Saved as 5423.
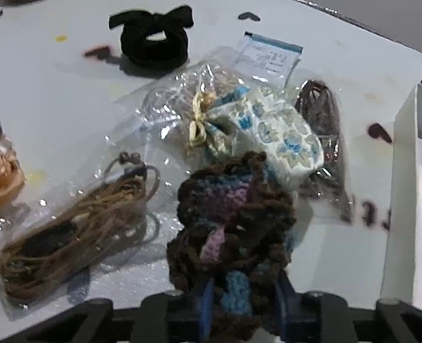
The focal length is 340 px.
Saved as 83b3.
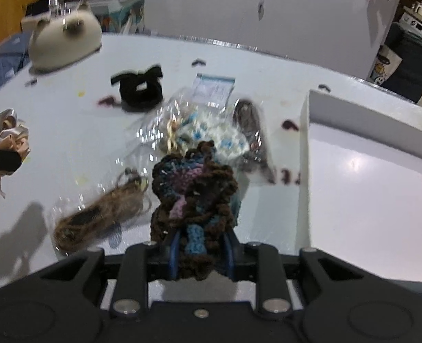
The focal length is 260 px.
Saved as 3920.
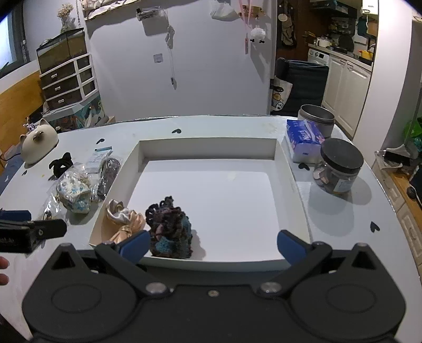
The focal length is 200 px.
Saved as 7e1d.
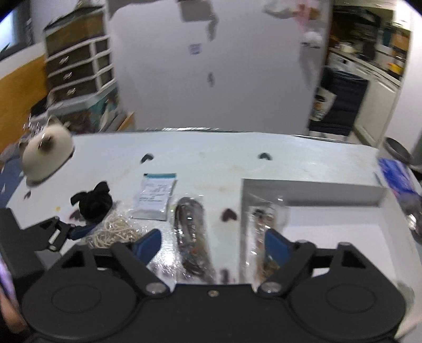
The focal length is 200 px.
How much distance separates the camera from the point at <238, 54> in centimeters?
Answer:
82.2 cm
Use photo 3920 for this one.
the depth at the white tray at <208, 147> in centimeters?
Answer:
42.8 cm
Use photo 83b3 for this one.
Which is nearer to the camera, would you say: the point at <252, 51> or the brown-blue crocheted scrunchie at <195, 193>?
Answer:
the brown-blue crocheted scrunchie at <195, 193>
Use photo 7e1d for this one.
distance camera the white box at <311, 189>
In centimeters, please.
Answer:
30.1 cm
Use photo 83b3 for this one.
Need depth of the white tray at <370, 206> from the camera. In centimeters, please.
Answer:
28.5 cm
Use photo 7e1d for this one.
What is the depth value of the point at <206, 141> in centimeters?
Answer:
44.9 cm
